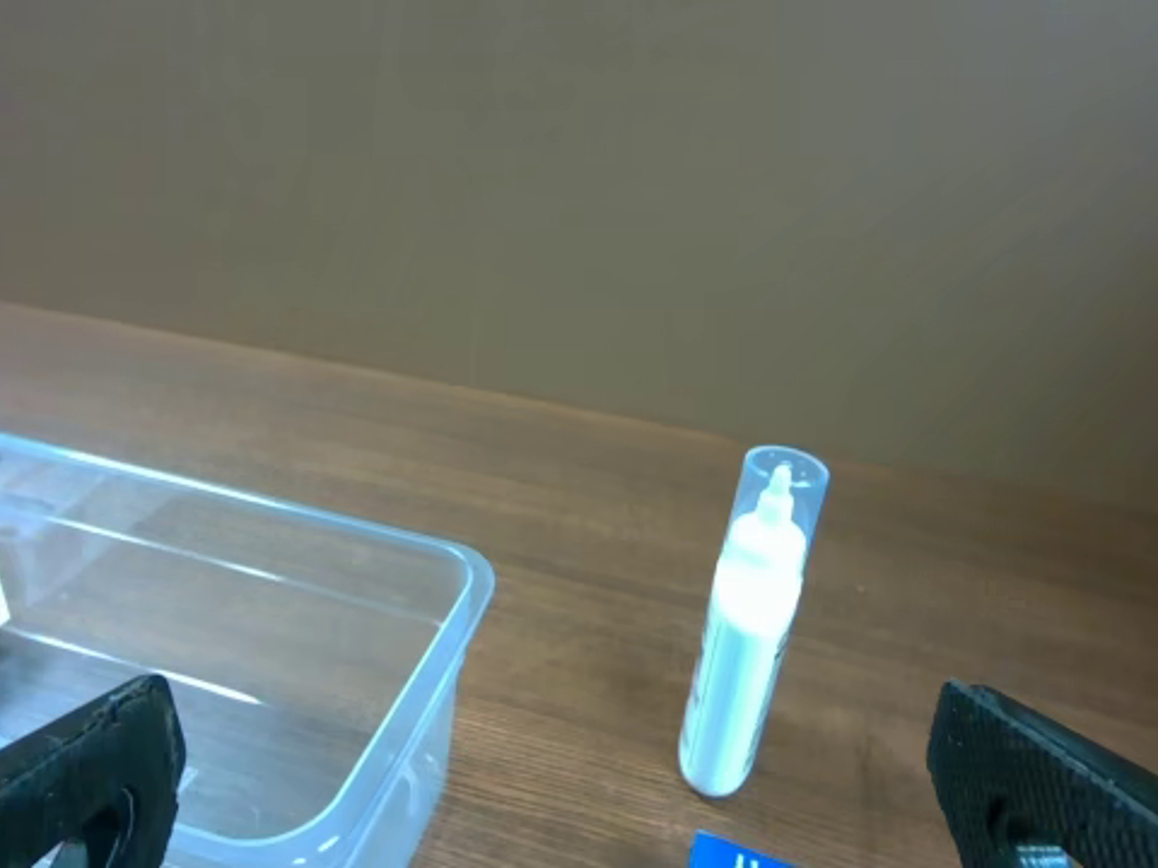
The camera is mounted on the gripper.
Is the bottle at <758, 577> narrow enough for fingers limited to a 2 inches opening?
=> Yep.
Does the container at <297, 606> need moving right or left to be centred horizontally in the frame?
=> right
The bottle is where the container at <297, 606> has to end up. Which way does it move, left or right?
=> right
